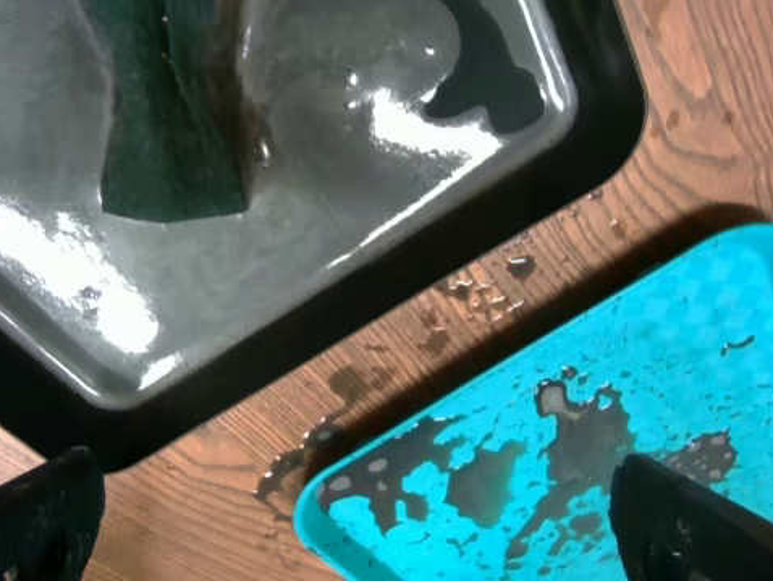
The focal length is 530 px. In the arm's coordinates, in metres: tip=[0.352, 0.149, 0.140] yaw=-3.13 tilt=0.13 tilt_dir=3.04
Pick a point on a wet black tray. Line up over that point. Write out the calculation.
Wet black tray: at (267, 225)
Spot straight below the gripper: (311, 219)
Offset right in the image ≈ -0.019 m
Offset up in the image ≈ -0.002 m
Image right, in the arm's axes = (cos(yaw), sin(yaw)) = (cos(-3.13), sin(-3.13)) = (-1.000, -0.012)
Image up, in the arm's axes = (-sin(yaw), cos(yaw)) = (0.012, -1.000)
Move = offset right * image right + offset up * image up = -0.019 * (-1.000, -0.012) + (-0.002) * (0.012, -1.000) = (0.019, 0.002) m
New position = tip + move = (0.352, 0.149) + (0.019, 0.002) = (0.371, 0.151) m
Distance to move = sqrt(0.019^2 + 0.002^2) = 0.019 m
Already lined up (within 0.02 m)? 0.019 < 0.02, so yes
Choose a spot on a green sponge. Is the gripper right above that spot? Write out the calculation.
Green sponge: at (170, 136)
Spot straight below the gripper: (311, 219)
Offset right in the image ≈ -0.047 m
Offset up in the image ≈ 0.041 m
Image right, in the arm's axes = (cos(yaw), sin(yaw)) = (cos(-3.13), sin(-3.13)) = (-1.000, -0.012)
Image up, in the arm's axes = (-sin(yaw), cos(yaw)) = (0.012, -1.000)
Move = offset right * image right + offset up * image up = -0.047 * (-1.000, -0.012) + 0.041 * (0.012, -1.000) = (0.047, -0.040) m
New position = tip + move = (0.352, 0.149) + (0.047, -0.040) = (0.399, 0.109) m
Distance to move = sqrt(0.047^2 + (-0.040)^2) = 0.062 m
Lined up (within 0.02 m)? 0.062 >= 0.02, so no
